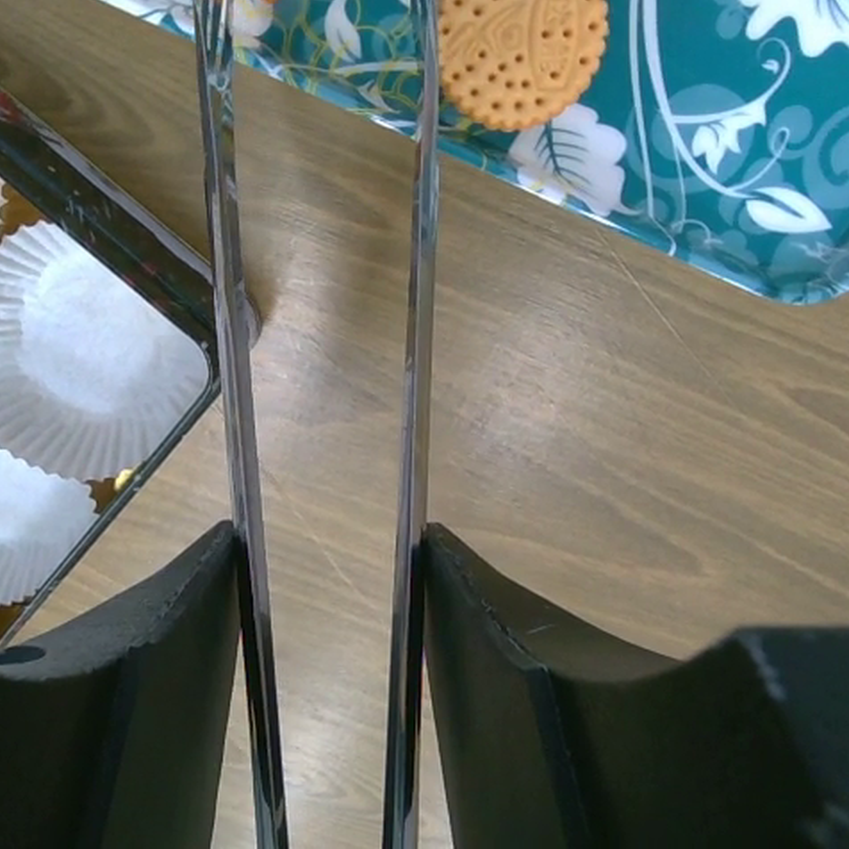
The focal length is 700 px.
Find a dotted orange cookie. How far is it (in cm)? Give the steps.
Location: (521, 57)
Edge pixels: (439, 62), (600, 62)
Size in the image = 600 - 439 = 161 px
Real size ≈ 4.3 cm
Distance from the camera = focal length * real size / size in the image = 700 * 4.3 / 161 = 18.7 cm
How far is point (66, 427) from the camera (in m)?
0.242
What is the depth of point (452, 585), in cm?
10.8
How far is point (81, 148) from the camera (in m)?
0.225
